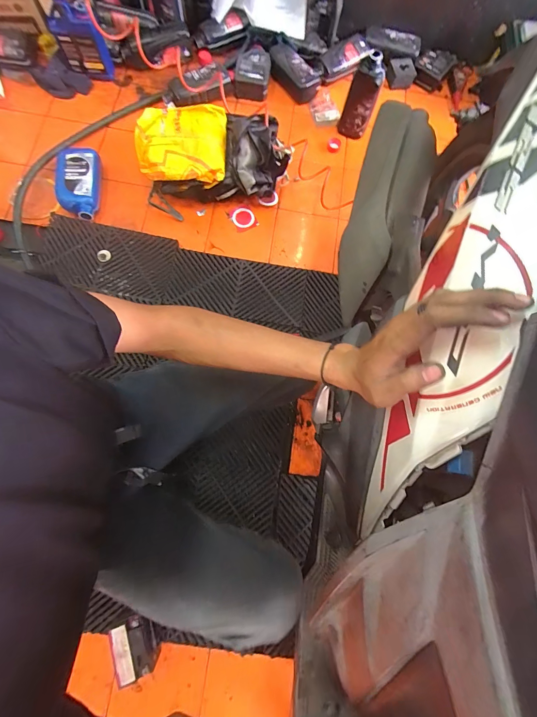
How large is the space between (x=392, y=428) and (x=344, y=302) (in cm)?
32.7

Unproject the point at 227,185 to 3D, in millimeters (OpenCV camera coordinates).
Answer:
(-123, -515, 933)

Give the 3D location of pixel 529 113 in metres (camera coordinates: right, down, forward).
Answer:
(0.210, -0.197, 0.251)

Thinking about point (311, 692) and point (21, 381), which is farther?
point (311, 692)

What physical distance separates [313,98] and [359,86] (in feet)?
0.704

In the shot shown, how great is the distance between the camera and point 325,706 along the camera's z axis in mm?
502

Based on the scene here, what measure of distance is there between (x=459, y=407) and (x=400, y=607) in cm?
19.1

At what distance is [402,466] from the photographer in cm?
33.4

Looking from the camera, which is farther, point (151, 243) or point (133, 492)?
point (151, 243)

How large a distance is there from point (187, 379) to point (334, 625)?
0.419 m

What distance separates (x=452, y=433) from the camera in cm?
28.6

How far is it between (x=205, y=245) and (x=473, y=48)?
1268mm

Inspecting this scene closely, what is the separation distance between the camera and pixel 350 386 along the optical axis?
0.334 metres

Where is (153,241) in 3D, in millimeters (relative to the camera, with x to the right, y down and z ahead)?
(-340, -345, 925)

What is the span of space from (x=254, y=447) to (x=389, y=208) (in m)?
0.617

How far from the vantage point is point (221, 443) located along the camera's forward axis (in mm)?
812

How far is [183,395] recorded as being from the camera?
22.33 inches

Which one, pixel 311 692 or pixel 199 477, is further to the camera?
pixel 199 477

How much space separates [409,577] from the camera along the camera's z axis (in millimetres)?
282

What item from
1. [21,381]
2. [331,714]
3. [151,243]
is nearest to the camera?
[21,381]

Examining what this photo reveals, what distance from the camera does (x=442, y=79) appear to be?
1082mm

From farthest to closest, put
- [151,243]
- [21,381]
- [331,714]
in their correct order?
[151,243] > [331,714] > [21,381]

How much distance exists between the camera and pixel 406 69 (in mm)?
1078
